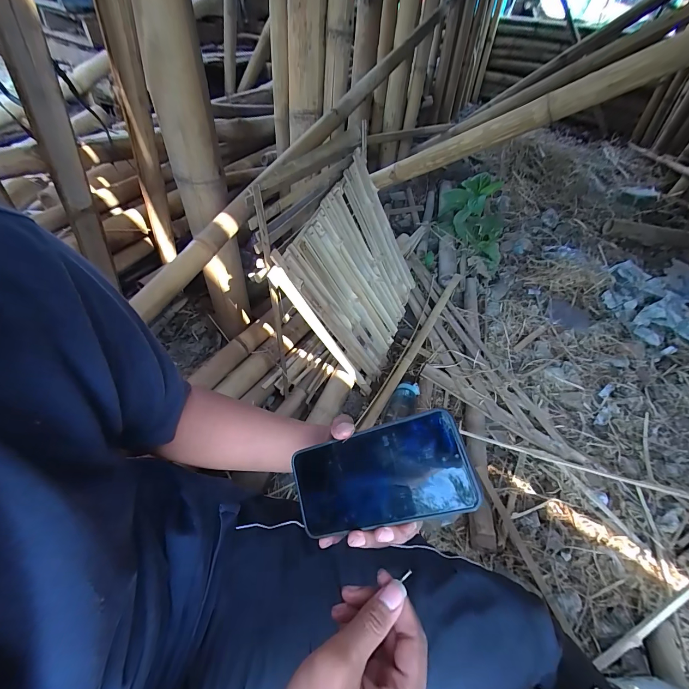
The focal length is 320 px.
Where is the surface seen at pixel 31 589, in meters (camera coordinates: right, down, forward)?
(-0.177, 0.138, 0.179)

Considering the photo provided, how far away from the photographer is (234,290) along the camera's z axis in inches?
34.14

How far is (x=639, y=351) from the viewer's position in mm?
1175

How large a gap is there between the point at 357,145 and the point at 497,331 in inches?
31.30

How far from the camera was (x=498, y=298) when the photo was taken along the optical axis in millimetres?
1282

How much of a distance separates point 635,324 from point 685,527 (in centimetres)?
80.1

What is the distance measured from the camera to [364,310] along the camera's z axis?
2.974 feet

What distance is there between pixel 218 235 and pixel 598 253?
5.775 ft

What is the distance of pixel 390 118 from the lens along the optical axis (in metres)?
1.559

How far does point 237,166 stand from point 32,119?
59.9 cm

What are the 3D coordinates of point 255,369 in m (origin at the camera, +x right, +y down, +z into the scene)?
(-0.248, 0.071, 0.887)

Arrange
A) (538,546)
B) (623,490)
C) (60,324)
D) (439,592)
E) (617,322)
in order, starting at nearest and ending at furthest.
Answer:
(60,324)
(439,592)
(538,546)
(623,490)
(617,322)

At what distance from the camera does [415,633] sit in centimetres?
22.8

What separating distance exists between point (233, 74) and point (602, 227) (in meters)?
2.143

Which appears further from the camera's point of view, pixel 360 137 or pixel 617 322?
pixel 617 322

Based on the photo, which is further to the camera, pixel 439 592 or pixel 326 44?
pixel 326 44

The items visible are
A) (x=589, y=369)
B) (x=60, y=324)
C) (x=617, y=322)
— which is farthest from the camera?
(x=617, y=322)

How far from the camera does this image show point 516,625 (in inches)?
13.49

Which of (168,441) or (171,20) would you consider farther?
(171,20)

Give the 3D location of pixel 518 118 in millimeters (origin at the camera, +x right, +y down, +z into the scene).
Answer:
(435, -567, 793)

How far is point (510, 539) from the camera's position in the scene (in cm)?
74.4

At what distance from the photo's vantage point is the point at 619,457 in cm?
91.0

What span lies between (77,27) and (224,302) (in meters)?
1.515
